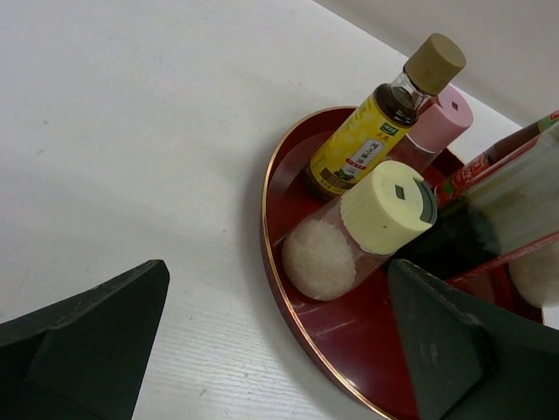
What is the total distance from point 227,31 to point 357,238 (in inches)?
11.01

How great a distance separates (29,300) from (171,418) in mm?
101

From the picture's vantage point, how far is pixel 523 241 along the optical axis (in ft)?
0.82

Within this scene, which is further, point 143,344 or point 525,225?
point 525,225

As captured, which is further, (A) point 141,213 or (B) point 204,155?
(B) point 204,155

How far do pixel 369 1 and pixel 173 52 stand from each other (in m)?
0.32

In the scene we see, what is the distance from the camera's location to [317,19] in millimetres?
494

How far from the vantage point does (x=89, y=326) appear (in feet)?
0.31

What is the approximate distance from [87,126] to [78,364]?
0.763 ft

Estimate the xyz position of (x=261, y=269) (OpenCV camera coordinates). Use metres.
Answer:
(-0.013, 0.043, 0.286)

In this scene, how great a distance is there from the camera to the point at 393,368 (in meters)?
0.29

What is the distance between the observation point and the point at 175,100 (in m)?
0.33

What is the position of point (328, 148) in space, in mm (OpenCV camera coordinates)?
(39, -48, 308)

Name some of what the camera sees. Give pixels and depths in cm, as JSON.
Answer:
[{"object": "pale-capped bottle", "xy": [367, 225], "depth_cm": 22.1}]

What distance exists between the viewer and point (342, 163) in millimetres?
300

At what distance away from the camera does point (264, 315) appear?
269 millimetres

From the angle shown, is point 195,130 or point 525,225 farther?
point 195,130

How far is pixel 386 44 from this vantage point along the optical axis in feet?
1.78
